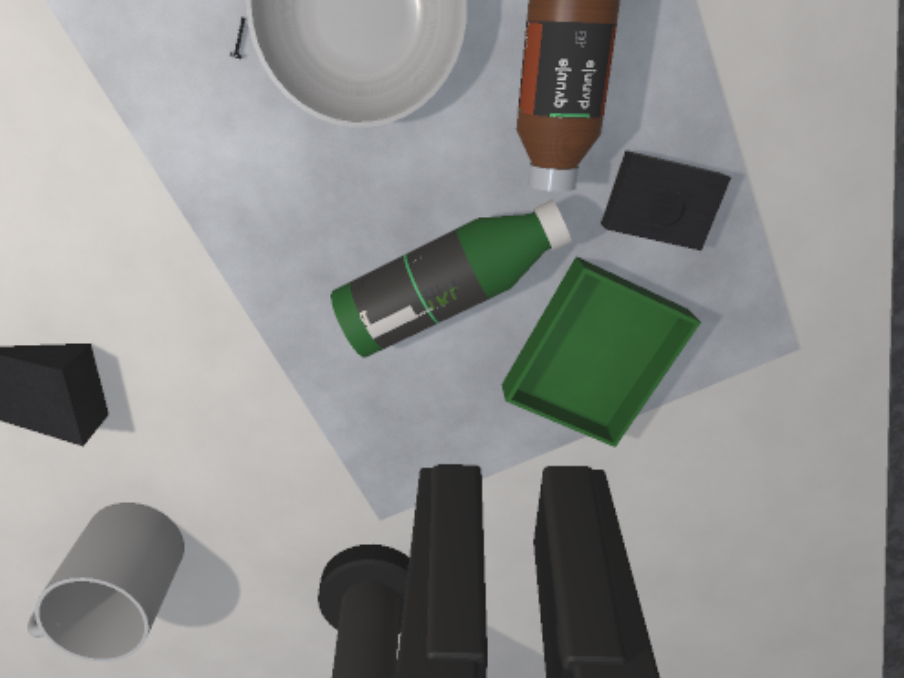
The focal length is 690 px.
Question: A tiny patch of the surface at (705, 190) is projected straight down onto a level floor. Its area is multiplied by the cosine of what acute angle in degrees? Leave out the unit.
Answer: 0

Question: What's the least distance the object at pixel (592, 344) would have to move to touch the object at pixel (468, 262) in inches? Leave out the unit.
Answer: 0.8

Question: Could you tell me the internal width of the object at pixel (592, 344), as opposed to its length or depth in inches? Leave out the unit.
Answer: 3.4

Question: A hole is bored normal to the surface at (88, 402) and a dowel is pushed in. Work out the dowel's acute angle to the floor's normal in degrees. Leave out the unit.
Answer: 90

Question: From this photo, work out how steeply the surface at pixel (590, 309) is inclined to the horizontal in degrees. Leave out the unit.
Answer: 0

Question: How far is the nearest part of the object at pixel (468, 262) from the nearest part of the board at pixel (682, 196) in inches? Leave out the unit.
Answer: 1.0

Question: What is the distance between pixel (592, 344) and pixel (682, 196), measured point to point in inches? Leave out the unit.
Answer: 4.7

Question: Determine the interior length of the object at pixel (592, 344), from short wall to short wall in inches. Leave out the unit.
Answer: 4.1

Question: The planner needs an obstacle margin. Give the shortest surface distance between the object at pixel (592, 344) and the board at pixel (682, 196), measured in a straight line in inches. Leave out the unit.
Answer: 1.1

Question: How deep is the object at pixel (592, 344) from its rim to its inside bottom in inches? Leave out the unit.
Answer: 0.9

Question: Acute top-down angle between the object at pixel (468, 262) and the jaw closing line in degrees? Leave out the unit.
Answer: 26

